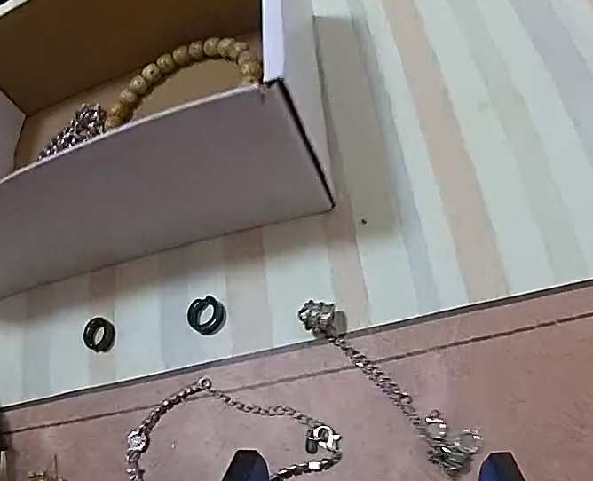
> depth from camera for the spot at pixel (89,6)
0.237 m
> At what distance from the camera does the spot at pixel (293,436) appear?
0.170 m
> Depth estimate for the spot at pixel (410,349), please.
0.172 m
